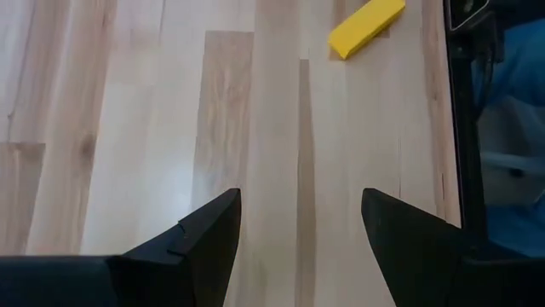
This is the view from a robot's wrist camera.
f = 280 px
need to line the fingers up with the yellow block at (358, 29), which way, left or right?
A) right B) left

A

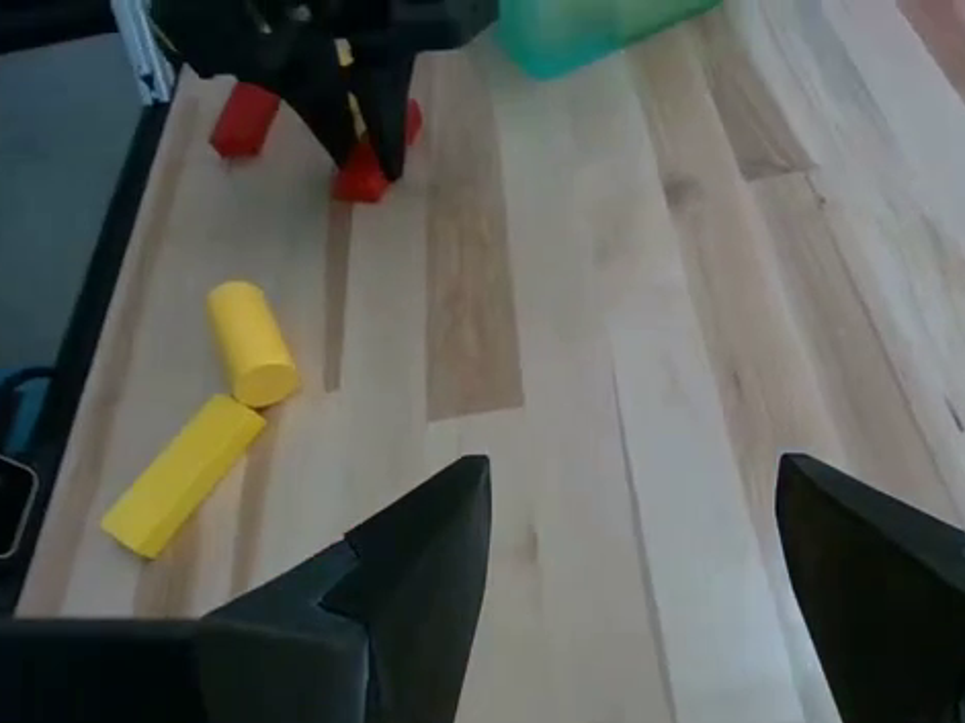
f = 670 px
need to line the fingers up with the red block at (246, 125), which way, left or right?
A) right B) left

B

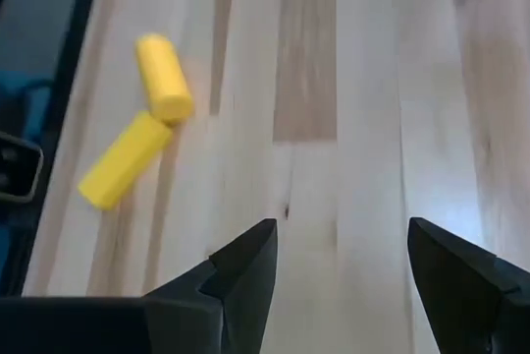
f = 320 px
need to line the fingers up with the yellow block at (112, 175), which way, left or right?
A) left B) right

A

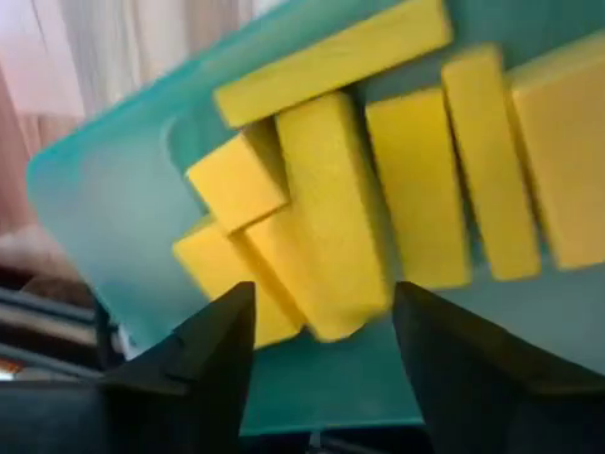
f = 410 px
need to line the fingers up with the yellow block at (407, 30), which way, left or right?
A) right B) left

A

